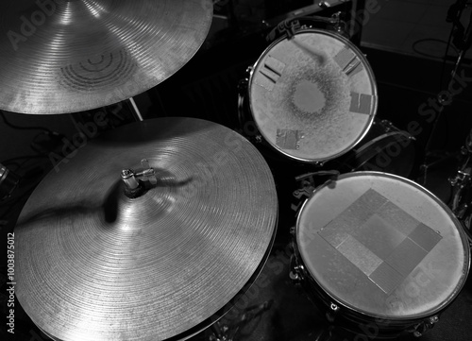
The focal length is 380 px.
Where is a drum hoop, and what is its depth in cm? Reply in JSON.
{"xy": [363, 63], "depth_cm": 88.3}
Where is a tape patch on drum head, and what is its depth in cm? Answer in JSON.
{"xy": [380, 239], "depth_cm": 71.6}
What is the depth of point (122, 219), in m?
0.646
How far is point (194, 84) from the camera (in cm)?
109.5
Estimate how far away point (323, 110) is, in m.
0.875
